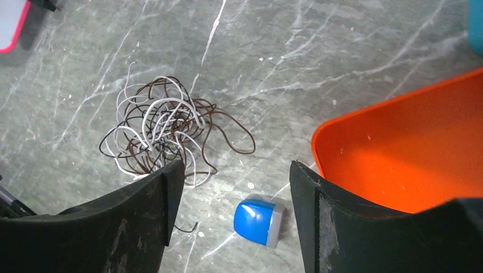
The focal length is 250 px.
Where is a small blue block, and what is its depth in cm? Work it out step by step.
Pixel: (257, 219)
Edge pixels: (234, 215), (280, 227)
Size in pixels = √((280 - 234)² + (227 - 215)²) = 48 px
Real size ≈ 5.2 cm
Distance from the camera = focal length · real size / size in pixels = 250 · 5.2 / 48 = 27.1 cm
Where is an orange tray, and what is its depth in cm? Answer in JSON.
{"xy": [398, 151], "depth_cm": 23.9}
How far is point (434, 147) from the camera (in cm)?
22.9
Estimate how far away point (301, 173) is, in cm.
11.6
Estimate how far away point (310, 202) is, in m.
0.099
